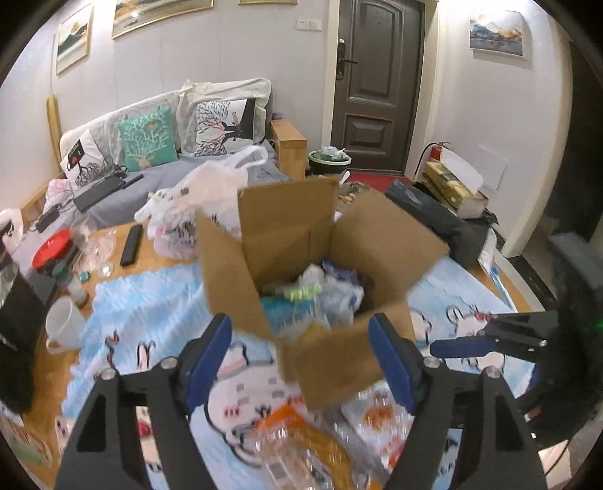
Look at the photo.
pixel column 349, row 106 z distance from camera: 165 centimetres
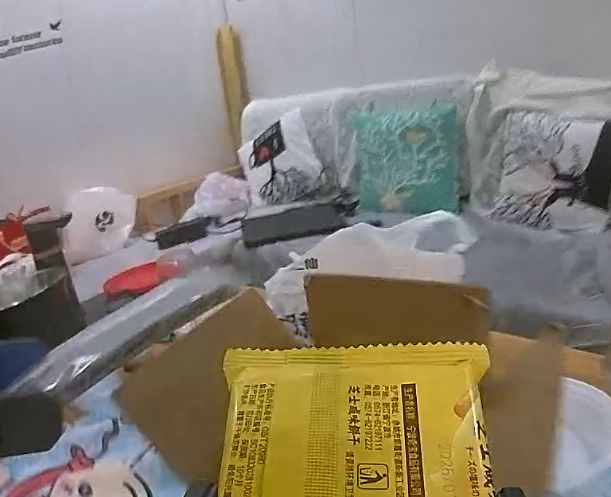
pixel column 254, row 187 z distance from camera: 217 centimetres
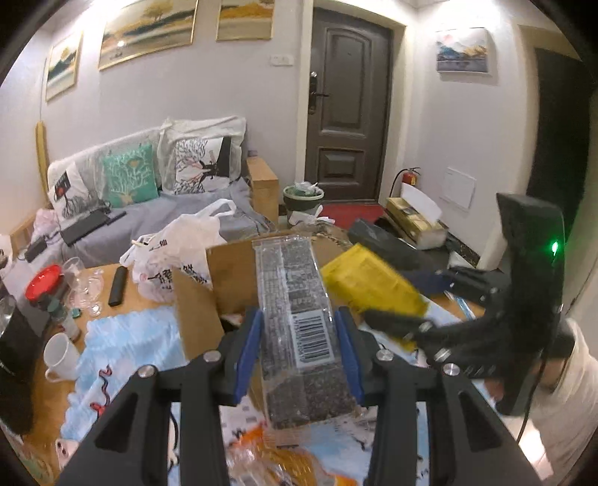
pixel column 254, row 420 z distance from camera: 25 centimetres
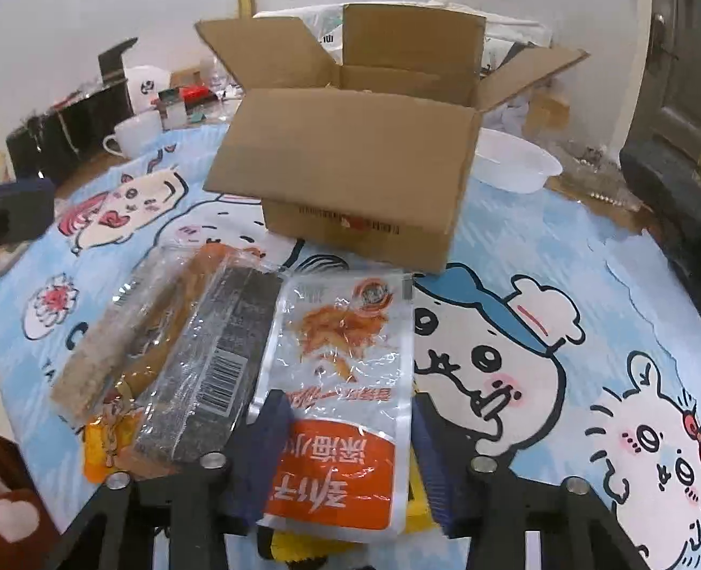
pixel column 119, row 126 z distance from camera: 39 centimetres
